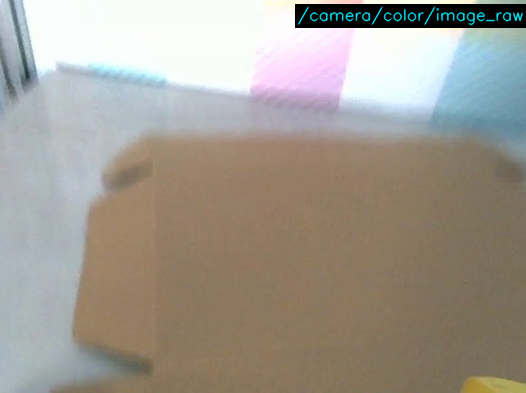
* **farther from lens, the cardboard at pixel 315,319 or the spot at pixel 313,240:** the spot at pixel 313,240
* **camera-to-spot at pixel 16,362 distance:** 24 cm
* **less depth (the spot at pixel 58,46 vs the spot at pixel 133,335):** the spot at pixel 133,335
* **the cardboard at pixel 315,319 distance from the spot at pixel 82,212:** 18 cm
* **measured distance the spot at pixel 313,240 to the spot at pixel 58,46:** 35 cm
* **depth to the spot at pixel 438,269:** 33 cm
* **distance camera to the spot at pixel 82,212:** 34 cm
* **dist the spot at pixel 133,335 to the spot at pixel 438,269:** 20 cm
